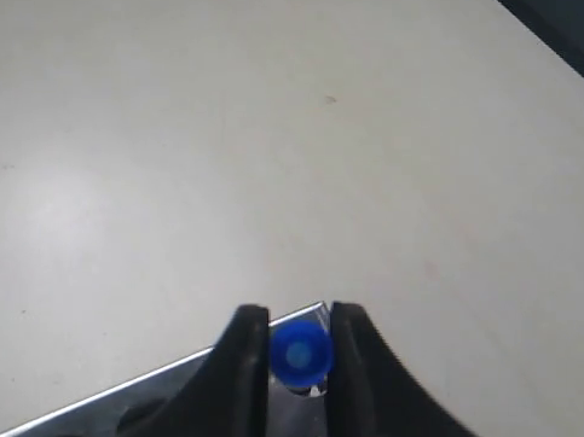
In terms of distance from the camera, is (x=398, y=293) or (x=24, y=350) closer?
(x=24, y=350)

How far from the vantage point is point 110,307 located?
0.30m

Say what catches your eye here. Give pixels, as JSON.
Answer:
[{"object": "slim clear blue-capped tube", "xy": [301, 351]}]

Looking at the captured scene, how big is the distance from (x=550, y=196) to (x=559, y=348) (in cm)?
10.7

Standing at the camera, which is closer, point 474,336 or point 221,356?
point 221,356

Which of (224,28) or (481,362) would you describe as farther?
(224,28)

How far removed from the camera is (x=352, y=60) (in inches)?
17.45

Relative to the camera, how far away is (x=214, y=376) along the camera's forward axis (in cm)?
8.9

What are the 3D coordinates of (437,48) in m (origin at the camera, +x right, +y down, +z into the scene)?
(0.114, -0.134, 0.462)

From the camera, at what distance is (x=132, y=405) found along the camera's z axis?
188mm

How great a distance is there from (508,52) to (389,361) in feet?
1.42

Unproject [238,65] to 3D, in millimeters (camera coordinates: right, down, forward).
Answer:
(-38, -111, 426)

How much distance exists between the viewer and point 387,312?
0.32 metres

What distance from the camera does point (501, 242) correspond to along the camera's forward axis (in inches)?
13.84

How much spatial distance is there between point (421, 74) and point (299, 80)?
0.308ft

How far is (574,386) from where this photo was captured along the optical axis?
0.30 meters

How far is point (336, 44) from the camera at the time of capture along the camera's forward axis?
0.45 m

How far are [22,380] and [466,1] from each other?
442 millimetres
